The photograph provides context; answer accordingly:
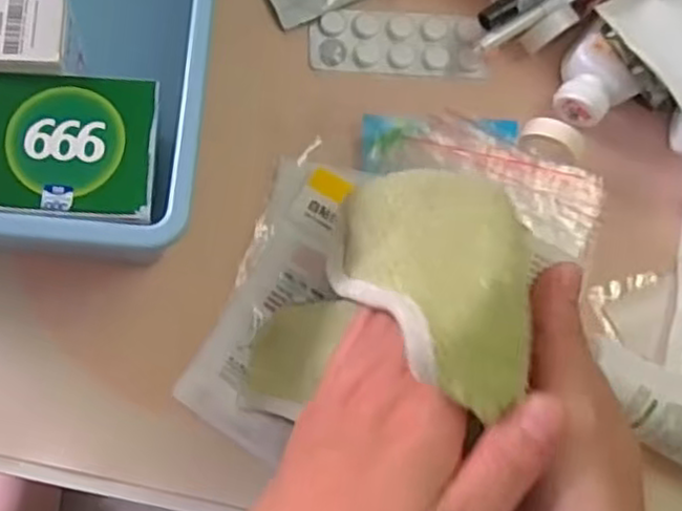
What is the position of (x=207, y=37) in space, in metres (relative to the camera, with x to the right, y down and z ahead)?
(-0.066, -0.107, 0.349)

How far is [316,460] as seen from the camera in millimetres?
286

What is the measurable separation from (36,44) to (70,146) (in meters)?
0.06

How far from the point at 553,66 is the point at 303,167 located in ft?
0.59

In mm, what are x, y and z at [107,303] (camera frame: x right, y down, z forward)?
(-136, 28, 413)

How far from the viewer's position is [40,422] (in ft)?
1.30

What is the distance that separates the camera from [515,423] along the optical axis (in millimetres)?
271

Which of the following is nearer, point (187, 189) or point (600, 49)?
point (187, 189)

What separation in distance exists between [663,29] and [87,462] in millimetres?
415

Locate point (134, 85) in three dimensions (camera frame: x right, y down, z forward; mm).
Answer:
(-107, -88, 364)

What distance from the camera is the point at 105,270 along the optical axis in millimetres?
414

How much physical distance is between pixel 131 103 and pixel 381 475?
21.4 cm

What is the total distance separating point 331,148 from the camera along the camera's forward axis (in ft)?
1.51

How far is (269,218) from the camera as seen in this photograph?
1.460 ft

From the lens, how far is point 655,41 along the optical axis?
0.47 meters

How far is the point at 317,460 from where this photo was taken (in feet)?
0.94

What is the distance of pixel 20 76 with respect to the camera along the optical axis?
0.35 meters

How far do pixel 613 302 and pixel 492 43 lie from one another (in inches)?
6.71

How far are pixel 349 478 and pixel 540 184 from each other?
243 mm
